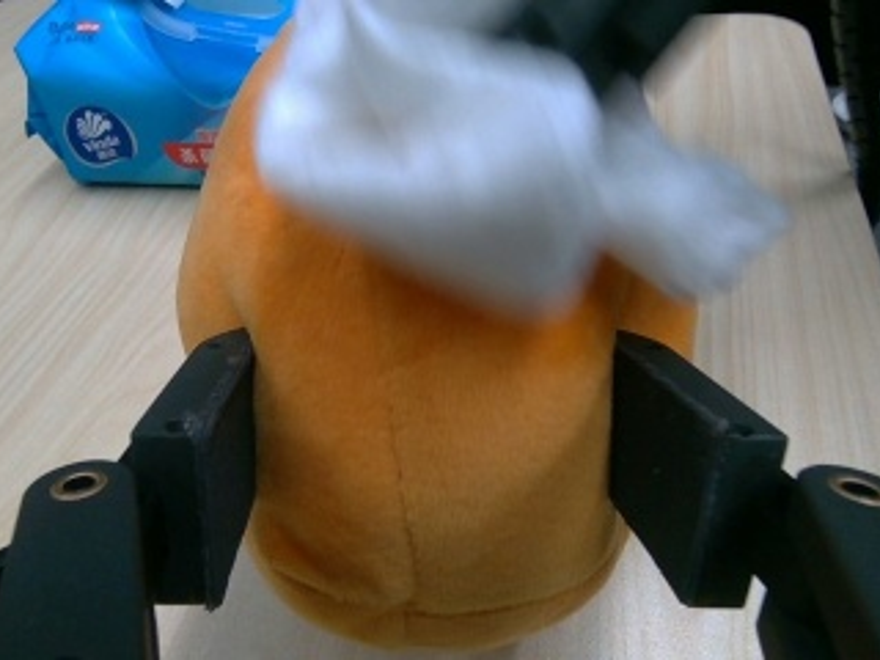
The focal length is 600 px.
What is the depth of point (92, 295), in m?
0.25
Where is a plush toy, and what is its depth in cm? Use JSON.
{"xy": [435, 529], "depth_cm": 8.0}
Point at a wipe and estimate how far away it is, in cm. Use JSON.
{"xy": [444, 144], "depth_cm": 5.4}
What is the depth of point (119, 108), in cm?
25.4
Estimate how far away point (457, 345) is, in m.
0.08
